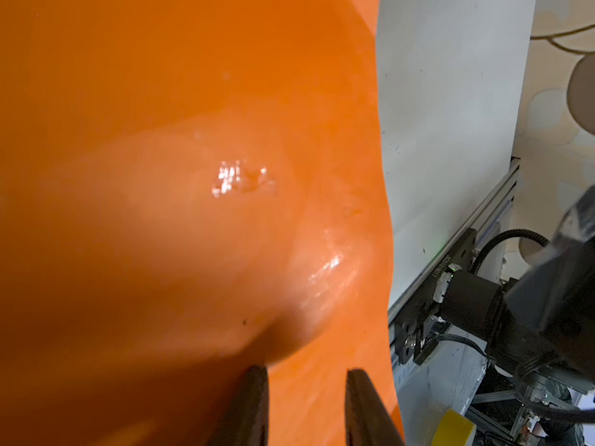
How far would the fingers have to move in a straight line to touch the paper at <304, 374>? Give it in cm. 1
